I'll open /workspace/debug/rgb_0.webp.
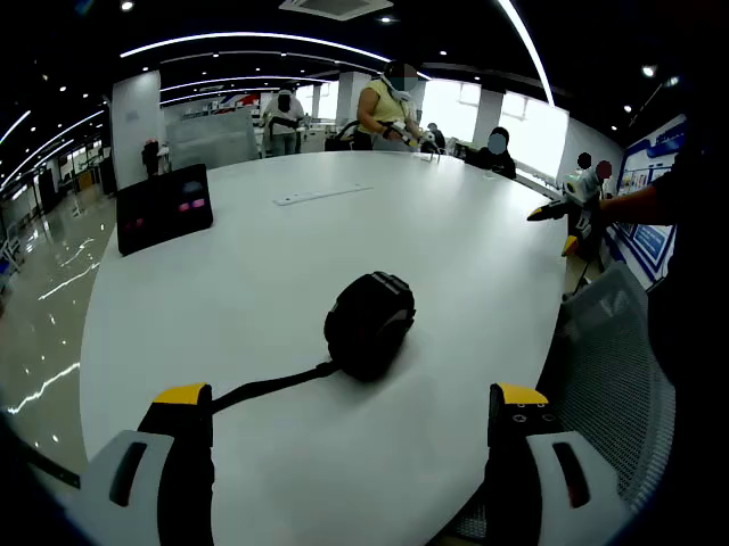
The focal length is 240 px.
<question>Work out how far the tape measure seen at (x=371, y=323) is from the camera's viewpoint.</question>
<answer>About 18.2 cm.</answer>
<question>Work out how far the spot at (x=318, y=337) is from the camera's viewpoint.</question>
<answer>About 25.6 cm.</answer>
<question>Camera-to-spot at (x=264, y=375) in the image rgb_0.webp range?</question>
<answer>About 20.8 cm.</answer>
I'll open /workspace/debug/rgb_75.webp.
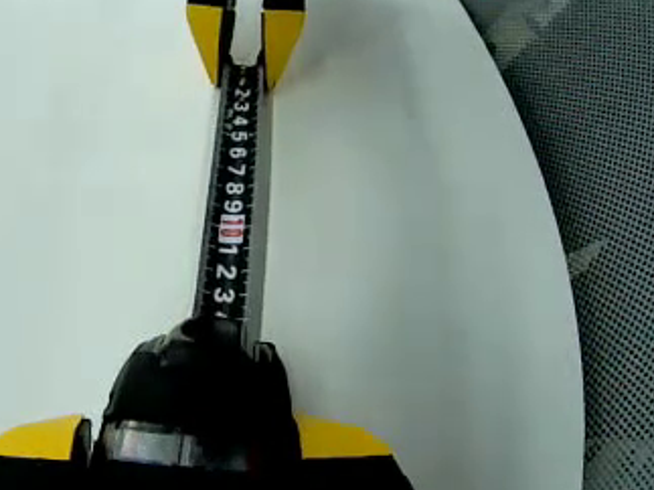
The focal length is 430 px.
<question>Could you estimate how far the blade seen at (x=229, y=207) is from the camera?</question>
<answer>About 19.2 cm.</answer>
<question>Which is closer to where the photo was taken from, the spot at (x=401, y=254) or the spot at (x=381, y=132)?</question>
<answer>The spot at (x=401, y=254).</answer>
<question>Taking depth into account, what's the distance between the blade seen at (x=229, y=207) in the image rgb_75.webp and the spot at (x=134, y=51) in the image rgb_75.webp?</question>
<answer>About 14.4 cm.</answer>
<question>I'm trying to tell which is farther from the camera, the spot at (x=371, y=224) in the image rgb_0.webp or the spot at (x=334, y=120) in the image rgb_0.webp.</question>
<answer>The spot at (x=334, y=120) in the image rgb_0.webp.</answer>
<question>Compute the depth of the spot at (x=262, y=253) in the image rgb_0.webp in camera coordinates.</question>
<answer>About 37.1 cm.</answer>
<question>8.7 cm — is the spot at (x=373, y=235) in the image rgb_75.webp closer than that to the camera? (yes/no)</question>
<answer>No.</answer>
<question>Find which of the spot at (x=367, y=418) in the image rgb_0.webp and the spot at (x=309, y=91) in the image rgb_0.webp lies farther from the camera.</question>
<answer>The spot at (x=309, y=91) in the image rgb_0.webp.</answer>
